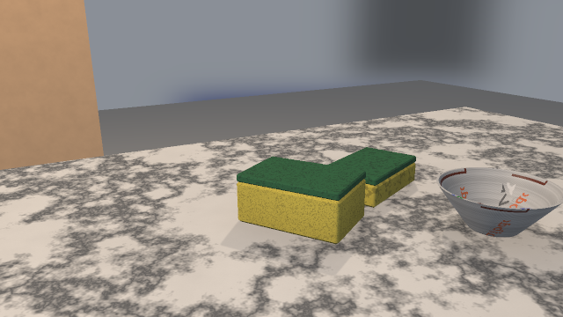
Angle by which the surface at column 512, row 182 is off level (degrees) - 53 deg
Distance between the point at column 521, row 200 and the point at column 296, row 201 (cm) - 18.3 centimetres
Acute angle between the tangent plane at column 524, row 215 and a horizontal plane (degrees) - 54 deg
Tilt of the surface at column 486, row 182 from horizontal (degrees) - 53 deg
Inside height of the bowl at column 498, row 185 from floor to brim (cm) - 3.0 centimetres
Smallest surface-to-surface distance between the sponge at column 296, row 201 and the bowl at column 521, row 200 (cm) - 5.4 centimetres
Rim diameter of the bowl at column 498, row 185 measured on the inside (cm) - 8.6 centimetres
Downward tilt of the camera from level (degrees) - 17 deg
